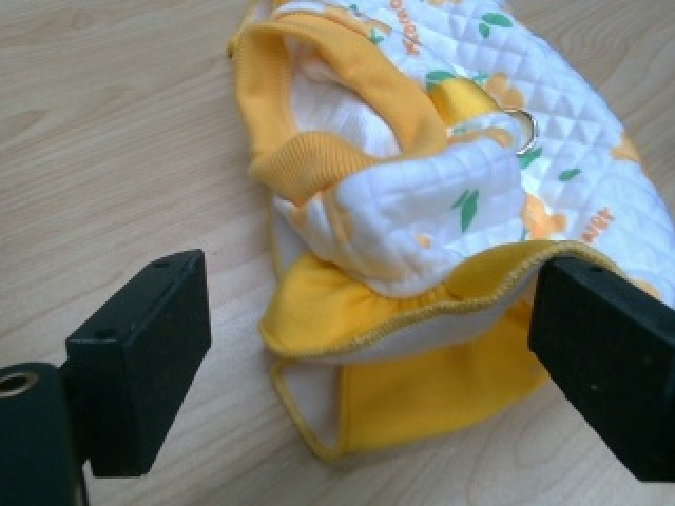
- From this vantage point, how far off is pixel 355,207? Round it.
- 13 cm.
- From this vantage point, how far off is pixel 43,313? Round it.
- 15 cm.
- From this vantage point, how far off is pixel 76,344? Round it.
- 7 cm.
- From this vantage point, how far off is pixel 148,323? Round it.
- 7 cm.
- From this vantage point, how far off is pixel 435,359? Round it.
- 16 cm.
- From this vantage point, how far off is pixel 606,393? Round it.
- 8 cm.
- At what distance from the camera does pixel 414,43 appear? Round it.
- 20 cm.
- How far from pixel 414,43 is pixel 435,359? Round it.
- 13 cm.
